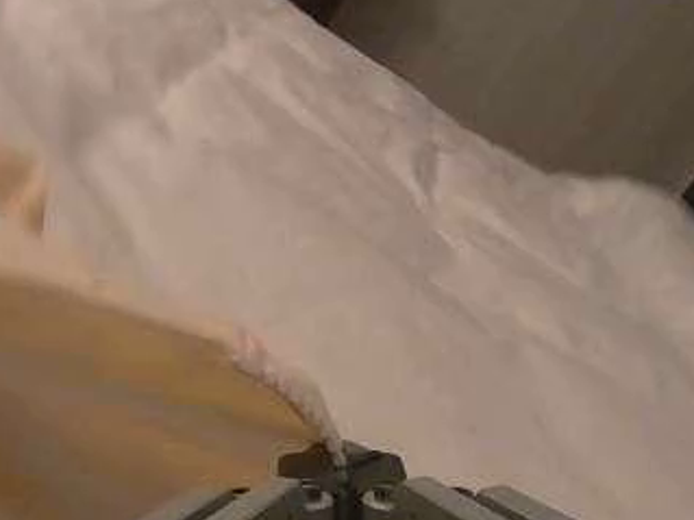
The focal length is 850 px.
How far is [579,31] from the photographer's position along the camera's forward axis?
337.2 centimetres

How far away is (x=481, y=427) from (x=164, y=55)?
478 mm

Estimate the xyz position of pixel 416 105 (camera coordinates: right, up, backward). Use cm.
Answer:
(10.8, 24.4, -135.9)

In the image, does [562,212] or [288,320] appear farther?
[562,212]

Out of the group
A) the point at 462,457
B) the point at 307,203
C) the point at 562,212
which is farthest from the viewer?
the point at 562,212

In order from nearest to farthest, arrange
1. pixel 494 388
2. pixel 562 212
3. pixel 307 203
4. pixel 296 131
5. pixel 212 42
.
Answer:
pixel 494 388
pixel 307 203
pixel 296 131
pixel 212 42
pixel 562 212

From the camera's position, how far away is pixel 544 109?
3.489 metres

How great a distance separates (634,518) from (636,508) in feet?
0.051

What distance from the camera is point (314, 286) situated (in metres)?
0.517

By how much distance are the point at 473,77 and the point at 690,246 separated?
237.8 centimetres

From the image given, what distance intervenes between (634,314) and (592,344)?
21.7 centimetres

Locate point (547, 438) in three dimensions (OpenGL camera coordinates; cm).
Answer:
(11.7, -10.5, -50.8)

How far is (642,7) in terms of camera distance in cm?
333.2

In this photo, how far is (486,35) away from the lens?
3394mm

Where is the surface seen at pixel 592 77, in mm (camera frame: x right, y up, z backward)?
(966, 722, -3434)

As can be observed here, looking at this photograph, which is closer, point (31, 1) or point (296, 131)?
point (31, 1)

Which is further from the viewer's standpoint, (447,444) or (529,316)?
(529,316)

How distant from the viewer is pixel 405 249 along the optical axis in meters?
0.685

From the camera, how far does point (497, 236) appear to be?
2.974 ft

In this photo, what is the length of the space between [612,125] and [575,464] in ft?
10.532

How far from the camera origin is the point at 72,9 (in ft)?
2.368

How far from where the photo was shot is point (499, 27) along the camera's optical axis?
3382 mm

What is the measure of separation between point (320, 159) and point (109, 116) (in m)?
0.238
